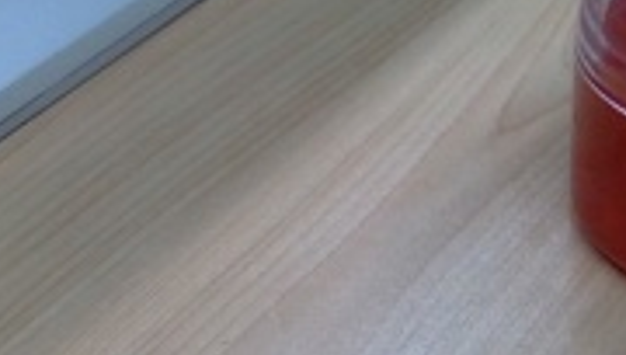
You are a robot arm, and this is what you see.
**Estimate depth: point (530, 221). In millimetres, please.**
170mm

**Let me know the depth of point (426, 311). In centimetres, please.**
15.6cm

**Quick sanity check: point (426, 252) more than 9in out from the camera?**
no

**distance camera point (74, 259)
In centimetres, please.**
18.4cm

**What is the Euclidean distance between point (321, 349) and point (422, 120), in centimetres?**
7.5cm

